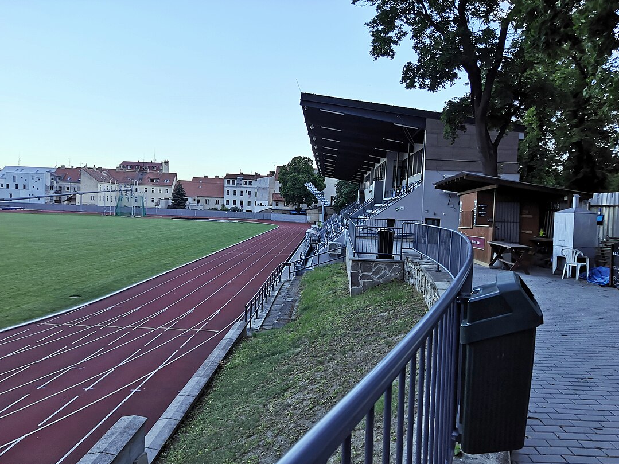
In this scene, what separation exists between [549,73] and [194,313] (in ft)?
92.4

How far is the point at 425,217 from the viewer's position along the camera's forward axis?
90.9 ft

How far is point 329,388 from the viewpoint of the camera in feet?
27.1

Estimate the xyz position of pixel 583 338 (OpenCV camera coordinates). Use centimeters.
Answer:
(396, 154, 671)

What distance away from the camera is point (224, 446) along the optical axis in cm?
756

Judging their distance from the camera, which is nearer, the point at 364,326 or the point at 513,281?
the point at 513,281

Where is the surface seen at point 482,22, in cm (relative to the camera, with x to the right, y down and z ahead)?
(729, -884, 1952)

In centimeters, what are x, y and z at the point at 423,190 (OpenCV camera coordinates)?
(683, -251, 2776)

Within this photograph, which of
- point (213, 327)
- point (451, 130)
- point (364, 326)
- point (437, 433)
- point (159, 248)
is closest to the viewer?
point (437, 433)

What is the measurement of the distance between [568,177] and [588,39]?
2355 cm

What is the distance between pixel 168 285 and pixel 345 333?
15460mm

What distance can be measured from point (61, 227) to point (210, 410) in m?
56.0

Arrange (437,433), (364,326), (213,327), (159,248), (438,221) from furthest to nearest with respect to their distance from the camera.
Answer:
1. (159,248)
2. (438,221)
3. (213,327)
4. (364,326)
5. (437,433)

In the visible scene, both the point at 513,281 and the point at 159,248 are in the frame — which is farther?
the point at 159,248

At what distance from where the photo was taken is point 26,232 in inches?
1949

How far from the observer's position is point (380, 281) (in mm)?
14228

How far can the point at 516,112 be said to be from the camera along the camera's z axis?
21.0 metres

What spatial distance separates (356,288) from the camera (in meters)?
14.5

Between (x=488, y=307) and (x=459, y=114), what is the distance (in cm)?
2003

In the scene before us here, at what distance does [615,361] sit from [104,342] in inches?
530

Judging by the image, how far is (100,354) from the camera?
13261 mm

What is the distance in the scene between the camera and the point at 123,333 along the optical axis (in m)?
15.4

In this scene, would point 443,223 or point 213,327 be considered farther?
point 443,223
